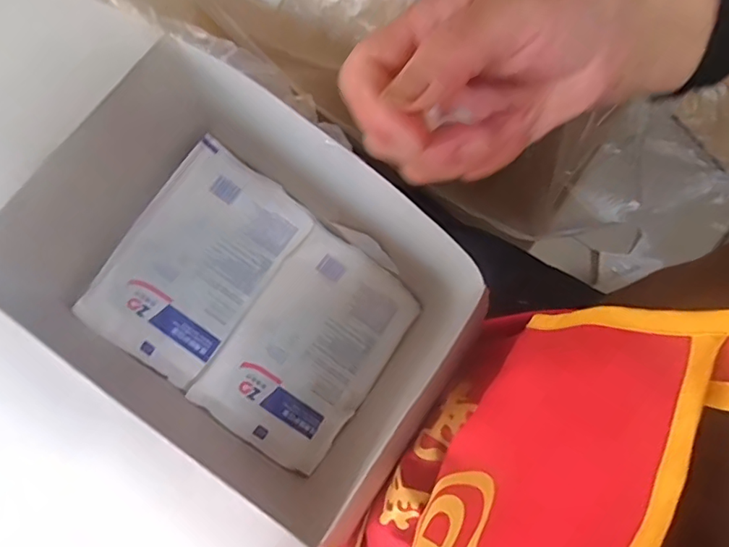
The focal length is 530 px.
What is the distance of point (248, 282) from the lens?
1.558 feet

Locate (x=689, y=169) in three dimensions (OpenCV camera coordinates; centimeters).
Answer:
(35.0, -11.2, 56.9)

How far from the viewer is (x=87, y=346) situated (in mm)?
441

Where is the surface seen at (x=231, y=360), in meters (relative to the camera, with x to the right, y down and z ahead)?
(-0.114, 0.074, 0.450)

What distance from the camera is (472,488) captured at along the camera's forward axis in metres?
0.250

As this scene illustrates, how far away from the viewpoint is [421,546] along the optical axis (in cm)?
25.8

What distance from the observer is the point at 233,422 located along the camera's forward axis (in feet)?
1.481

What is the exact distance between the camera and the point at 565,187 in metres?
0.589

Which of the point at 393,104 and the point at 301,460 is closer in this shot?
the point at 393,104

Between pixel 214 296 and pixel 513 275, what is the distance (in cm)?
27.2

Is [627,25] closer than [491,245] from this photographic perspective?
Yes

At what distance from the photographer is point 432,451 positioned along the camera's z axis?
0.339 metres

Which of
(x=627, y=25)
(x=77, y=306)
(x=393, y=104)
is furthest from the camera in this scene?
(x=77, y=306)

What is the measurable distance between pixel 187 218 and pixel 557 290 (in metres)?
0.342

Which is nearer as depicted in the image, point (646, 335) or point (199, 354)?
point (646, 335)

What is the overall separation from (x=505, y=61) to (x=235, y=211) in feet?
1.093

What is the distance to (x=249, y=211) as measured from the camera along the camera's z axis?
48.6 cm

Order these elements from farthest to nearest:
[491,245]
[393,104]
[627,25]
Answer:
[491,245], [627,25], [393,104]

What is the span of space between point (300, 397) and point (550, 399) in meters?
0.281

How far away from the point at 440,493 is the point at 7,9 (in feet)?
1.168

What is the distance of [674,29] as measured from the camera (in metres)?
0.228

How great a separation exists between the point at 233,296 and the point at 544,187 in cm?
36.8

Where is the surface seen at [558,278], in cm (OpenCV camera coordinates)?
(18.7, 0.5, 50.9)
